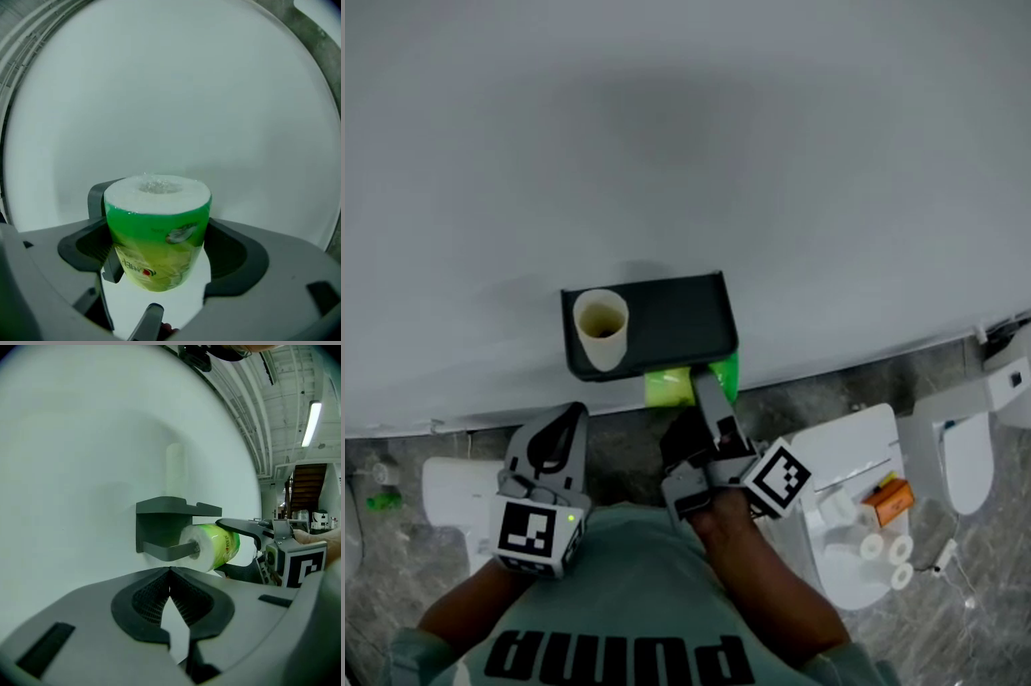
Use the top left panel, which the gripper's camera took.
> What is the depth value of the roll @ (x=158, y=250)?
about 51 millimeters
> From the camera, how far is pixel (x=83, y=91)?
about 178 millimeters
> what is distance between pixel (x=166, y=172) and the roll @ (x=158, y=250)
about 139 millimeters
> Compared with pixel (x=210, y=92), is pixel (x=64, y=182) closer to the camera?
no
